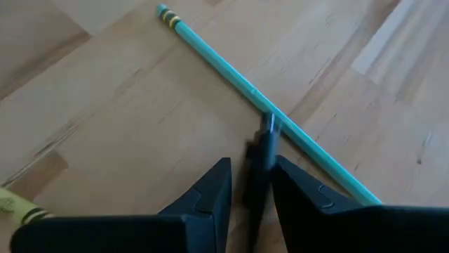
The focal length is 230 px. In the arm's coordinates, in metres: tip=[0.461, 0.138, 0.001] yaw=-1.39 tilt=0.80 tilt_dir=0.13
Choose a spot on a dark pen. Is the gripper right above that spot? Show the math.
Dark pen: pixel (261, 158)
Going straight down, the gripper lands at: (250, 166)
Offset right in the picture: about 0.004 m
Offset up in the picture: about 0.001 m
Picture right, in the arm's axes = (cos(yaw), sin(yaw)) = (cos(-1.39), sin(-1.39)) = (0.180, -0.984)
Picture up, in the arm's axes = (-sin(yaw), cos(yaw)) = (0.984, 0.180)
Move = offset right * picture right + offset up * picture up = 0.004 * (0.180, -0.984) + 0.001 * (0.984, 0.180) = (0.002, -0.004) m
New position = tip + move = (0.461, 0.138) + (0.002, -0.004) = (0.463, 0.134) m
Distance to move = sqrt(0.002^2 + (-0.004)^2) = 0.004 m
Lined up (within 0.02 m)? 0.004 < 0.02, so yes
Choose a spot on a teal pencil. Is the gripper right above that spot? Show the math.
Teal pencil: pixel (229, 68)
Going straight down, the gripper lands at: (250, 166)
Offset right in the picture: about -0.011 m
Offset up in the picture: about 0.050 m
Picture right, in the arm's axes = (cos(yaw), sin(yaw)) = (cos(-1.39), sin(-1.39)) = (0.180, -0.984)
Picture up, in the arm's axes = (-sin(yaw), cos(yaw)) = (0.984, 0.180)
Move = offset right * picture right + offset up * picture up = -0.011 * (0.180, -0.984) + 0.050 * (0.984, 0.180) = (0.047, 0.020) m
New position = tip + move = (0.461, 0.138) + (0.047, 0.020) = (0.508, 0.158) m
Distance to move = sqrt(0.047^2 + 0.020^2) = 0.051 m
Lined up (within 0.02 m)? 0.051 >= 0.02, so no
